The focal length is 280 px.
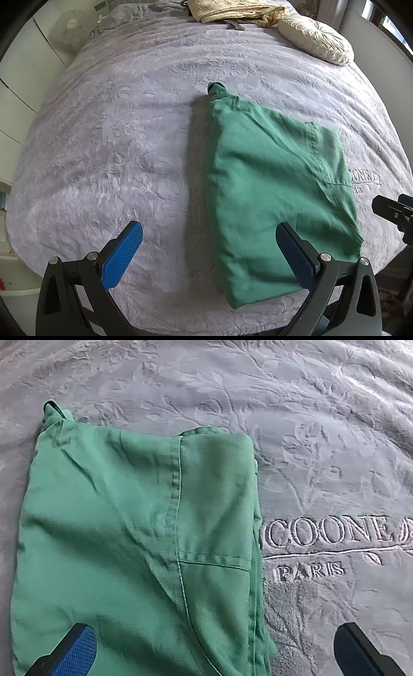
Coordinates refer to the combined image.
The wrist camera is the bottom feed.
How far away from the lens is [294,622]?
0.694 ft

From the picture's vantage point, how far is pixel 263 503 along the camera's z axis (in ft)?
0.86

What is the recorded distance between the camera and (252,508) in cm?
21.6

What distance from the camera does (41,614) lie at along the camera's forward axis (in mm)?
208

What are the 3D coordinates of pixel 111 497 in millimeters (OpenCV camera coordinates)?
(-84, -11, 242)

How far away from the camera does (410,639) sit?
19.3 cm

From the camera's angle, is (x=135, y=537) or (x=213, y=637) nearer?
(x=213, y=637)

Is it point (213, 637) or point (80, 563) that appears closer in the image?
point (213, 637)

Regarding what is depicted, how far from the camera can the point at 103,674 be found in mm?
188

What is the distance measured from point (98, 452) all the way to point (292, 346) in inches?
10.41

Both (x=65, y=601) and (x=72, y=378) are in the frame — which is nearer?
(x=65, y=601)

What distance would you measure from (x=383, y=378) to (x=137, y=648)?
416 mm

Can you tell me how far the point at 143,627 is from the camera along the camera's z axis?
19.4 cm

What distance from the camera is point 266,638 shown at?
0.669 feet

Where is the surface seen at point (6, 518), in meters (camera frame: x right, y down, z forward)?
(-0.266, 0.005, 0.307)

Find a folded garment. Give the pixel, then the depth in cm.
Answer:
(139, 581), 21.0 cm

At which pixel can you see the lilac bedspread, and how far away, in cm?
[382,425], 27.1 cm

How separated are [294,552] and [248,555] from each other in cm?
6.3

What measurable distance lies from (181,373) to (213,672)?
1.042 ft
